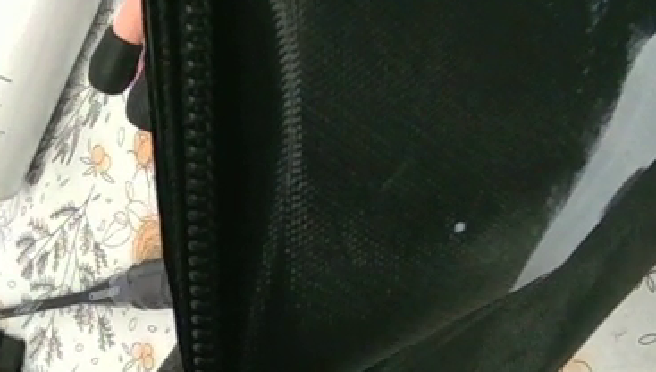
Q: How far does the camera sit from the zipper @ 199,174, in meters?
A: around 0.079 m
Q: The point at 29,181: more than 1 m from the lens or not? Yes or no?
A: no
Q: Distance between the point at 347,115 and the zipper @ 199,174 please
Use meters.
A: around 0.017 m
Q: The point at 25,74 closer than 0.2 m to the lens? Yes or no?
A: no
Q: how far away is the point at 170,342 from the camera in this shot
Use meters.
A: around 0.368 m
